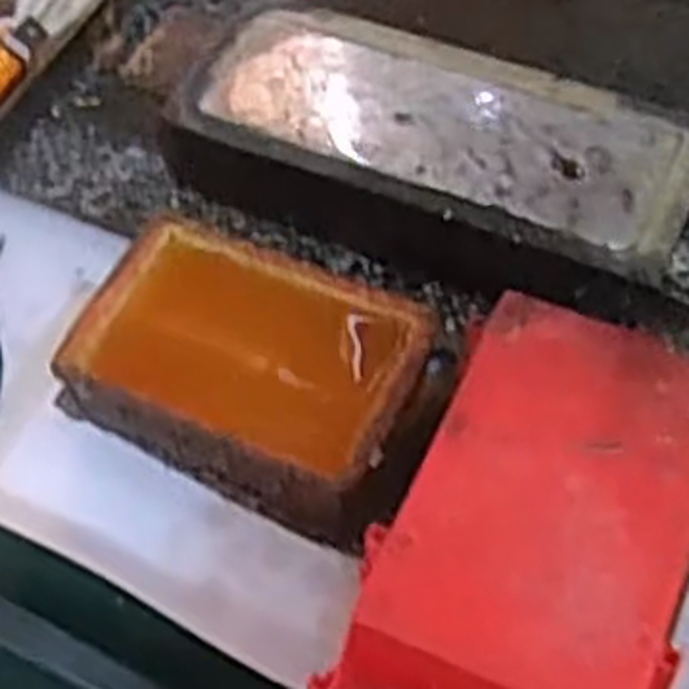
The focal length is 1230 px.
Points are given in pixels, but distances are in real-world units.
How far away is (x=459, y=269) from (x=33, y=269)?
298mm

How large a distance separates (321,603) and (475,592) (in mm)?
144

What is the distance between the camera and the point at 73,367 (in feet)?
2.404

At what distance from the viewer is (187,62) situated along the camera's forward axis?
2.763ft

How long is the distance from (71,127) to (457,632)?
51.2 cm

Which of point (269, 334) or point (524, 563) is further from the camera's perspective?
point (269, 334)

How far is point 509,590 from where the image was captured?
1.936 ft

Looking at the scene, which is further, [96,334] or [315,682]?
[96,334]

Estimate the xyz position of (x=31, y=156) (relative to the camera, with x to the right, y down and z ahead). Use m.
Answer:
(-0.231, -0.139, 0.895)

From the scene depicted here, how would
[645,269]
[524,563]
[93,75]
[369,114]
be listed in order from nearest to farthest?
[524,563] → [645,269] → [369,114] → [93,75]

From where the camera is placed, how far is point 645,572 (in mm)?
588

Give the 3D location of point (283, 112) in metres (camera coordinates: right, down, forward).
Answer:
(-0.041, -0.155, 0.811)

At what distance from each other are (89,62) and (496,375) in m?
0.457

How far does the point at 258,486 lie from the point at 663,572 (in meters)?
0.240

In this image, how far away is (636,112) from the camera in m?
0.803

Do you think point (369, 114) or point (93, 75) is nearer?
point (369, 114)

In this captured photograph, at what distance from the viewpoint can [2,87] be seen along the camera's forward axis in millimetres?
871

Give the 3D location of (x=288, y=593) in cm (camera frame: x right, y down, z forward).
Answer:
(-3.2, 14.0, 71.4)

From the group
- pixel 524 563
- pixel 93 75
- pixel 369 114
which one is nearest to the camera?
pixel 524 563

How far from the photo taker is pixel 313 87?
0.823 meters

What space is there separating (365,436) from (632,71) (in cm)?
41.2

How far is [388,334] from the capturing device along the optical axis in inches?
29.04

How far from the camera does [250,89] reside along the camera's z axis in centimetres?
82.5
